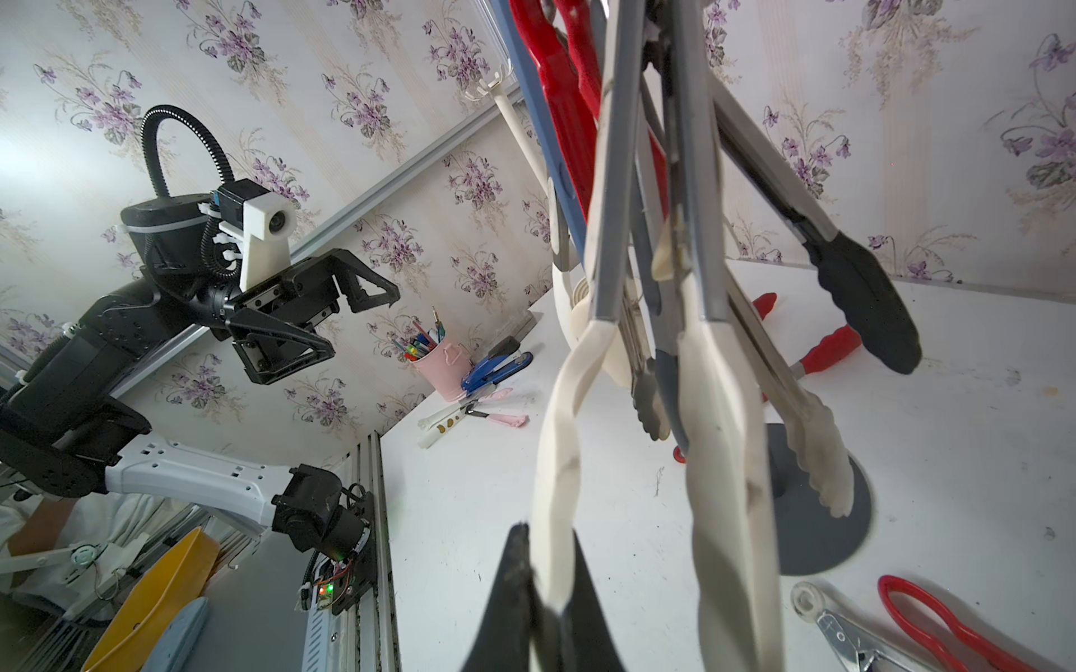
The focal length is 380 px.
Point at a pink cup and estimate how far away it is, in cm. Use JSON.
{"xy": [443, 367], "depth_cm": 76.0}
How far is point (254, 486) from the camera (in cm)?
50.5
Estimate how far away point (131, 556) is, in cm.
105.2
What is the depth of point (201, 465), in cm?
48.3
